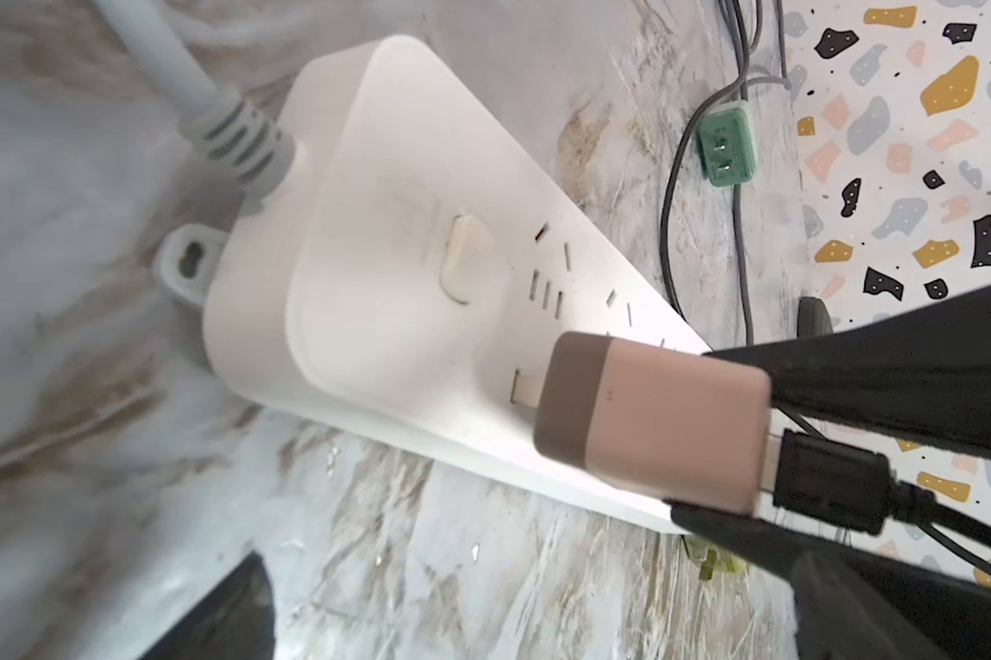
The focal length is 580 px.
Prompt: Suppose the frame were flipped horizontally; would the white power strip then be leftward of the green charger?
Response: No

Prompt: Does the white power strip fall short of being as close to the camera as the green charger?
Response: No

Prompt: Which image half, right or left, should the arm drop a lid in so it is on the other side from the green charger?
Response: Left

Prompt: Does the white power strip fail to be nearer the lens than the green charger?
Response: No

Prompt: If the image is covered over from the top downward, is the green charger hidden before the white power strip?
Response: Yes

